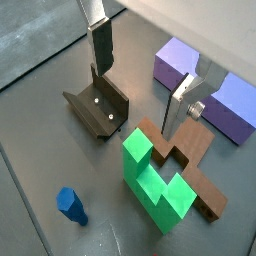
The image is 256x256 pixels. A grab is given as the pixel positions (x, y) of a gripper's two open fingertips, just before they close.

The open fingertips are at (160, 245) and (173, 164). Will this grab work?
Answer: Yes

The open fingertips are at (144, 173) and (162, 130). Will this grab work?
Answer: No

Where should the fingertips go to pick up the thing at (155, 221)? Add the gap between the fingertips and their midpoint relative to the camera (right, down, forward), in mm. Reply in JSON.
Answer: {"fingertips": [[123, 189], [163, 150]], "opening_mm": 77, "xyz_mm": [28, 45, 229]}

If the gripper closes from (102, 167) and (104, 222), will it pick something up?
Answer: No

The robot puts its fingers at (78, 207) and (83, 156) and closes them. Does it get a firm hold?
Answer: No

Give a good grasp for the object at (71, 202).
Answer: [[60, 227], [84, 189]]

